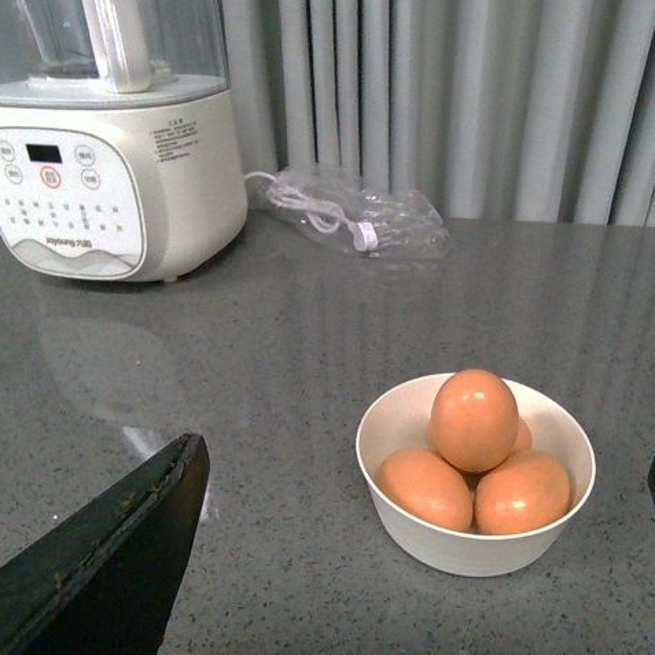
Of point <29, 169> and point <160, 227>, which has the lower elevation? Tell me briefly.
It's point <160, 227>.
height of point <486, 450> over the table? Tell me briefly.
It's 56 mm up.
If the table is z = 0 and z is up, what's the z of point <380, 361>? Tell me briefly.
Its height is 0 mm.
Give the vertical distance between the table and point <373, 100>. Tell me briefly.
Its height is 136 mm.
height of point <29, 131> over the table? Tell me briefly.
Its height is 146 mm.
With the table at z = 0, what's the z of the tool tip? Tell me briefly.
The drop is 164 mm.
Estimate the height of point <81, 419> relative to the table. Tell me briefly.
It's 0 mm up.
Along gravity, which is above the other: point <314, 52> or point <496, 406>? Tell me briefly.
Point <314, 52> is higher.
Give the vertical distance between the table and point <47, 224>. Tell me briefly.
It's 69 mm up.
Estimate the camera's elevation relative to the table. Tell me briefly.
It's 235 mm up.
